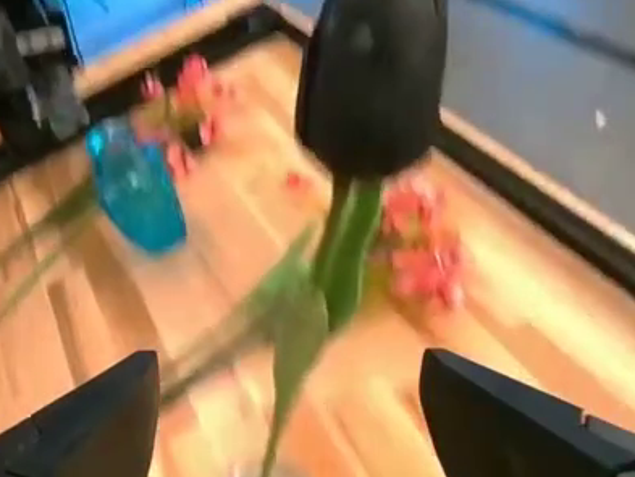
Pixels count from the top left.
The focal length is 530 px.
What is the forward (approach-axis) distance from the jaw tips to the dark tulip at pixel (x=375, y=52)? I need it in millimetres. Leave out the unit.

26

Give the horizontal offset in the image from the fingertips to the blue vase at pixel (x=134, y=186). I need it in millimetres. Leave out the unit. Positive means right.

-109

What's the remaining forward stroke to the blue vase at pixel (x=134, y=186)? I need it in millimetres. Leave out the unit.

358

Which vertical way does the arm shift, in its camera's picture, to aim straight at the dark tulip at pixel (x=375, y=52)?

up

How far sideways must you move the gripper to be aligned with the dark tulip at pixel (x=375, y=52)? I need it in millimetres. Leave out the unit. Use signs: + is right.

17

